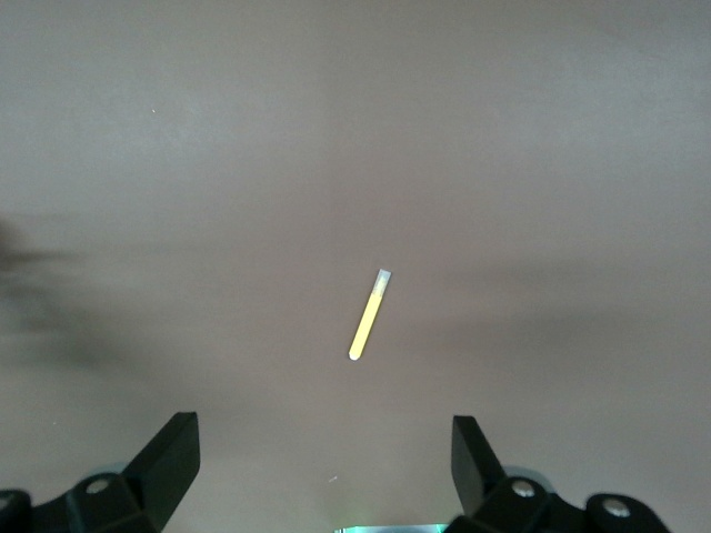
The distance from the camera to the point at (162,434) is 0.13 m.
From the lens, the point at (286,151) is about 0.54 m away.
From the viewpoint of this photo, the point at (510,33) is 0.51 m away.
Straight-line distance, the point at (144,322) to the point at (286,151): 0.30 m.
